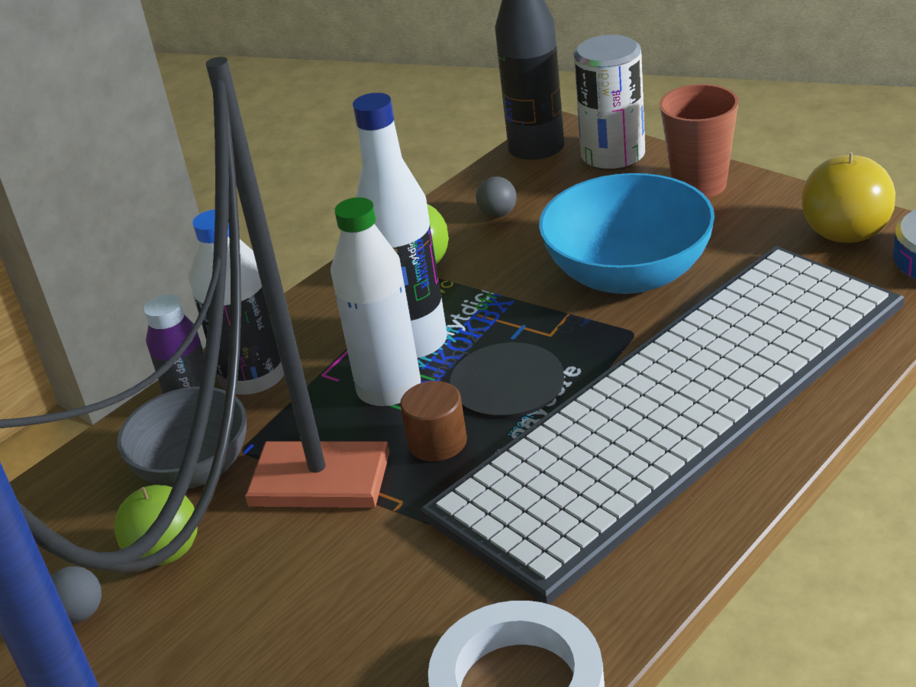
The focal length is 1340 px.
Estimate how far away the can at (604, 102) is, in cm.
132.0
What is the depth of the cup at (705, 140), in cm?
126.1
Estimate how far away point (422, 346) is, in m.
1.15
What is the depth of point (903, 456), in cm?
231.2
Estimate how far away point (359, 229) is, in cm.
102.1
